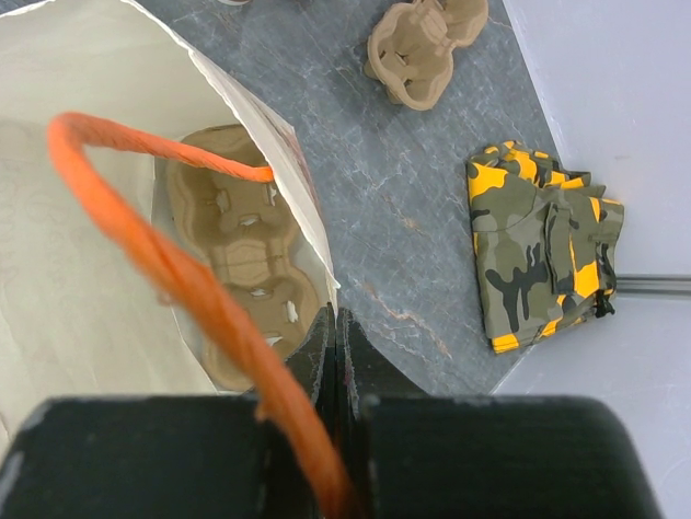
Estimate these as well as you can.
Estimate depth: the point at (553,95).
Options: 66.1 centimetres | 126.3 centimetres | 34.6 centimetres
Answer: 66.1 centimetres
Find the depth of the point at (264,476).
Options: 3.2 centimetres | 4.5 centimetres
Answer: 3.2 centimetres
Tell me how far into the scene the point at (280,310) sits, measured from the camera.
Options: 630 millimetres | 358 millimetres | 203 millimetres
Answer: 358 millimetres
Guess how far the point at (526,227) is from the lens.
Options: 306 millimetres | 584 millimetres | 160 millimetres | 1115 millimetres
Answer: 584 millimetres
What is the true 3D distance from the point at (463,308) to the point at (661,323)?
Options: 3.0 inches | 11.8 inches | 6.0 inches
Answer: 11.8 inches
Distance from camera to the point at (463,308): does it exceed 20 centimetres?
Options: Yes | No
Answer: Yes
